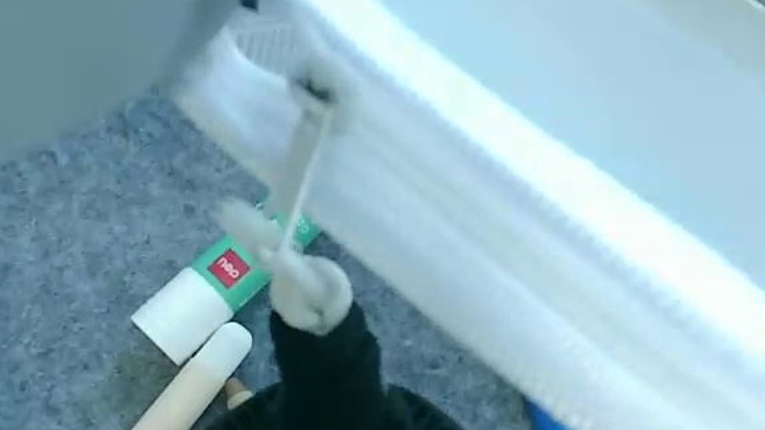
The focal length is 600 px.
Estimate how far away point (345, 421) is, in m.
0.11
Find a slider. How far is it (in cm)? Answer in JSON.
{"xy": [312, 88], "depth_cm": 7.8}
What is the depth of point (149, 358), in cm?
17.3
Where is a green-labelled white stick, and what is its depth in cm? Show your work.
Position in the image: (211, 293)
Opposite edges: (179, 273), (224, 321)
Span in the image = √((224 - 179)² + (321 - 273)²) = 66 px
Physical span ≈ 1.9 cm
Distance = focal length · physical span / span in the image = 600 · 1.9 / 66 = 17.3 cm
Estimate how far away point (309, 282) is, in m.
0.08
